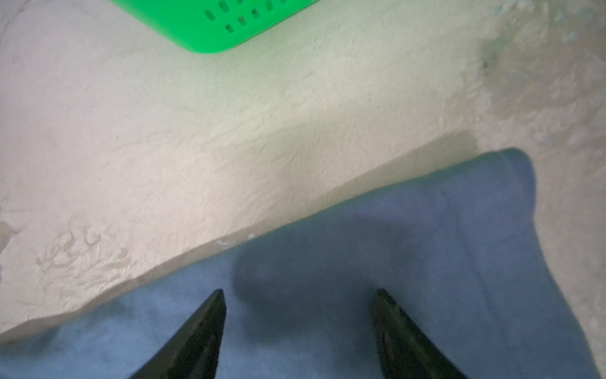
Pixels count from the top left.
Pixel (56, 101) lies at roughly 6.0in from the camera.
Of pixel (198, 224) and the cloth seen at (393, 245), the camera is closer to the cloth seen at (393, 245).
Comparing how far pixel (228, 75) and pixel (369, 289) are from the camera, the nearer is pixel (369, 289).
Looking through the camera, pixel (244, 275) is about 4.2in away.
The camera is separated from pixel (398, 116) by 4.1in.
